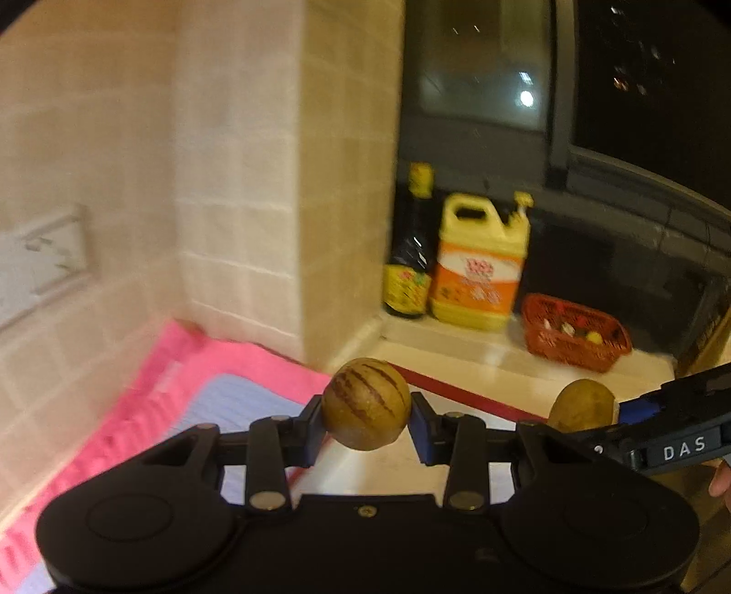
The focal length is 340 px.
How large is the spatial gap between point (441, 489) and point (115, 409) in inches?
15.86

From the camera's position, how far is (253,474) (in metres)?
0.07

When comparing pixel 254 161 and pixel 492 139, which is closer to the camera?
pixel 254 161

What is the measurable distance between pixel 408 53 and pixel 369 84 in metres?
0.20

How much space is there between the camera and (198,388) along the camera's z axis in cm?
40.0

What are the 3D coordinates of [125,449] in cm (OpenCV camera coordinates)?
(-28.9, 15.4, 30.9)

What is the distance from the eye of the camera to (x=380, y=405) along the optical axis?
0.13 metres

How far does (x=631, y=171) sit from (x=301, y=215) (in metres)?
0.52

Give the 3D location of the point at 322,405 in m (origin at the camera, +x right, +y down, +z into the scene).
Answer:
(-0.018, 0.035, 0.136)

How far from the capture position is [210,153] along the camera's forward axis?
0.33 meters

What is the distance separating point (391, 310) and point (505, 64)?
0.50m

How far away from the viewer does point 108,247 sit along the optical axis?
30.1 centimetres

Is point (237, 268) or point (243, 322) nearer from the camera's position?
point (237, 268)

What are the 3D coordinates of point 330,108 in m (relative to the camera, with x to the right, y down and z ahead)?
(-0.040, -0.228, 0.313)

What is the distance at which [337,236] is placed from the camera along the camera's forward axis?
41.0 centimetres

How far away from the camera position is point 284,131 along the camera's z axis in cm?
28.2

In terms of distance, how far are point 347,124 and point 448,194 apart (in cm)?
24.2

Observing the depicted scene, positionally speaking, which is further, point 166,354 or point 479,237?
point 479,237

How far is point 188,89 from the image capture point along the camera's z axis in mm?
294

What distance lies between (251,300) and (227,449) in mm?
328

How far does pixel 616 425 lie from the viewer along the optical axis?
13.5 cm
